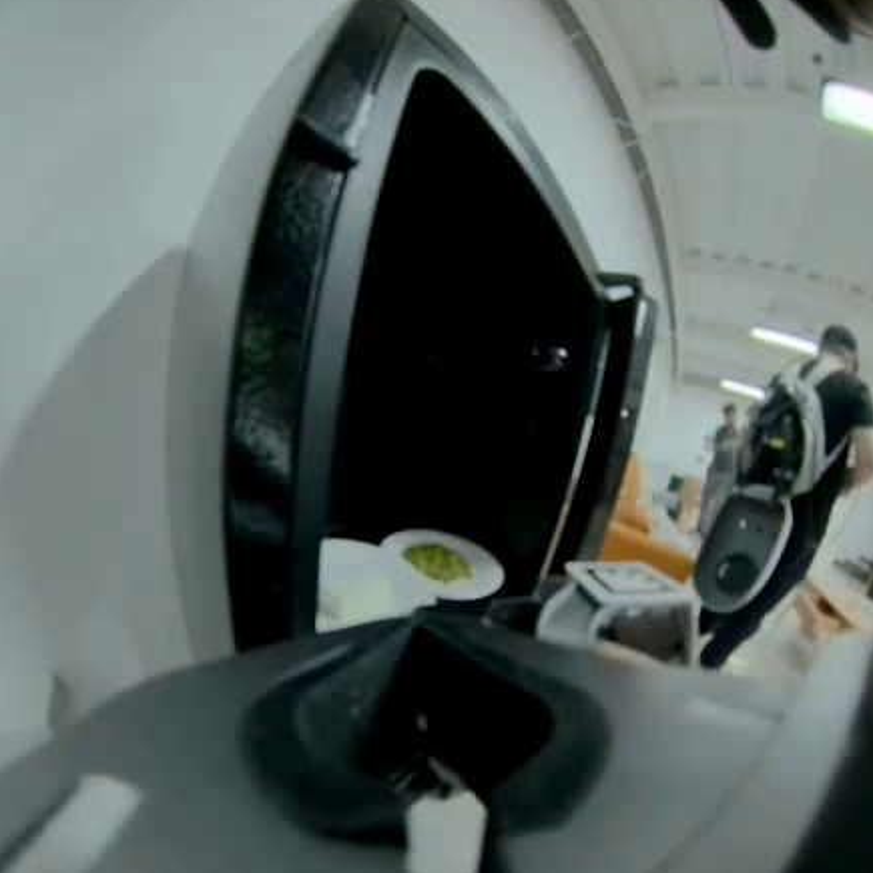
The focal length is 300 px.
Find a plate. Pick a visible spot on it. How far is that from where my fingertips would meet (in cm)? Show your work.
Where the fingertips would meet: pixel (434, 607), depth ≈ 11.0 cm
Plate: pixel (484, 580), depth ≈ 34.0 cm
Ahead = object depth - fingertip depth = 34.0 - 11.0 = 23.0 cm
Right of the fingertips ≈ 7.5 cm
Down from the fingertips ≈ 8.0 cm
Total distance = sqrt(ahead^2 + right^2 + down^2) = sqrt(23.0^2 + 7.5^2 + 8.0^2) = 25.5 cm
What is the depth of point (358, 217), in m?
0.077
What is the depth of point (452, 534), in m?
0.448
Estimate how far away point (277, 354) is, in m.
0.079
